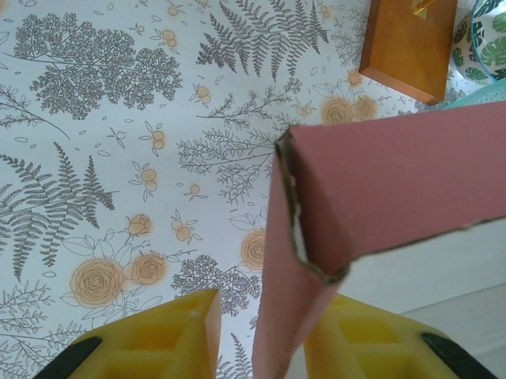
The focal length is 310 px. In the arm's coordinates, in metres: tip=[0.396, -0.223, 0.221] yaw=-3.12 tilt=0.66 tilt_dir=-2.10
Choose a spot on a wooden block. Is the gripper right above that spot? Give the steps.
Wooden block: pixel (407, 47)
Spot straight below the gripper: (178, 249)
Error right in the picture ~ 0.265 m
Error up in the picture ~ 0.229 m
Picture right, in the arm's axes = (cos(yaw), sin(yaw)) = (cos(-3.12), sin(-3.12)) = (-1.000, -0.022)
Picture up, in the arm's axes = (-sin(yaw), cos(yaw)) = (0.022, -1.000)
Move = error right * picture right + error up * picture up = 0.265 * (-1.000, -0.022) + 0.229 * (0.022, -1.000) = (-0.260, -0.235) m
Goal = tip + move = (0.396, -0.223) + (-0.260, -0.235) = (0.136, -0.458) m
Length of the move = sqrt((-0.260)**2 + (-0.235)**2) = 0.350 m
Lined up (within 0.02 m)? 0.350 >= 0.02, so no
